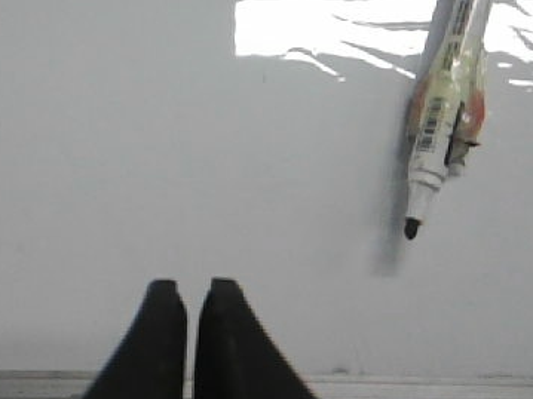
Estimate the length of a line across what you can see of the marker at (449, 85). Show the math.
Physical span ≈ 2.6 cm
Edge pixels: (423, 79), (483, 94)
Span in pixels = √((483 − 423)² + (94 − 79)²) = 62 px
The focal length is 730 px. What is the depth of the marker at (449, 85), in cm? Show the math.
Depth = focal length × physical span / span in pixels = 730 × 2.6 / 62 = 30.6 cm
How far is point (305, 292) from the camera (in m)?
0.290
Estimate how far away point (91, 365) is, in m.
0.279
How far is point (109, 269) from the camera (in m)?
0.291
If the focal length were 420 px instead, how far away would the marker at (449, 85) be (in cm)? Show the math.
Depth = focal length × physical span / span in pixels = 420 × 2.6 / 62 = 17.6 cm
